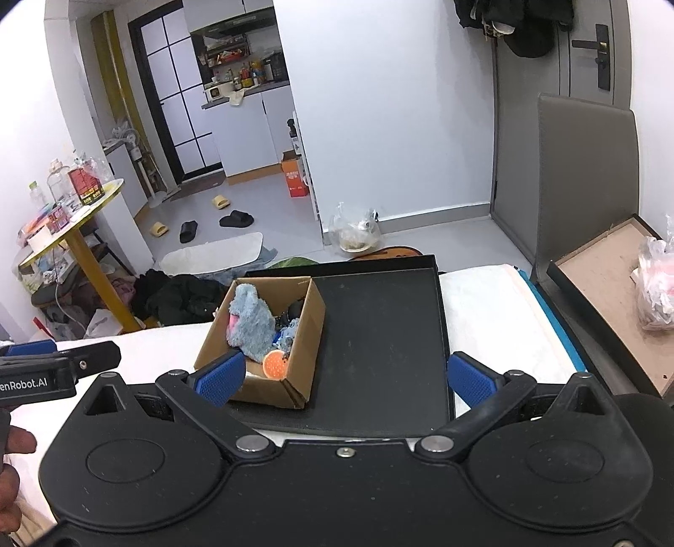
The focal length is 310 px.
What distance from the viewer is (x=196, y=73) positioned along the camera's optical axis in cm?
222.6

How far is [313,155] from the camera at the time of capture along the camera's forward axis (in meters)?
1.309

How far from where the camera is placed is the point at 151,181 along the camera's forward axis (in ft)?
8.547

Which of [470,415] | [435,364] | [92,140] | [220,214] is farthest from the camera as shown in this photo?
[220,214]

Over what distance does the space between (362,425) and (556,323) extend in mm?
380

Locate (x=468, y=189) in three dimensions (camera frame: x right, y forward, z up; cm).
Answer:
(63.2, 149.1, 45.6)

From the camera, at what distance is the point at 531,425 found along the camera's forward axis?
0.056 m

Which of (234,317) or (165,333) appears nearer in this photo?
(234,317)

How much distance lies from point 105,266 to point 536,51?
2.202 m

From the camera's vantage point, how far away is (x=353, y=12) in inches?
35.81

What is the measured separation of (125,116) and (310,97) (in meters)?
2.428

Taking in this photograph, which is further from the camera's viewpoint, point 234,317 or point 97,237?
point 97,237

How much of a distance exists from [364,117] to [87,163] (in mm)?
1099

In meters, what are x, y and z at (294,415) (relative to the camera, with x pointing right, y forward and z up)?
(-0.079, 0.443, -0.210)

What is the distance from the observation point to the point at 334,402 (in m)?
0.451

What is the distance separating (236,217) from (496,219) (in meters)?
1.527

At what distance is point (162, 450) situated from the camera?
0.048 meters

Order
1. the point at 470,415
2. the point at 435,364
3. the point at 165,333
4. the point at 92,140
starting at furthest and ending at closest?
the point at 92,140 > the point at 165,333 > the point at 435,364 > the point at 470,415

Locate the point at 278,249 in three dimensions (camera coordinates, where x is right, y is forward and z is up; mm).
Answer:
(-358, 1631, 148)

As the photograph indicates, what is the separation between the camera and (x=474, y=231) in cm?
149.9

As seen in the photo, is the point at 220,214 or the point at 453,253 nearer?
the point at 453,253

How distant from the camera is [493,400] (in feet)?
0.238

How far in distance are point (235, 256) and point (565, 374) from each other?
5.217ft
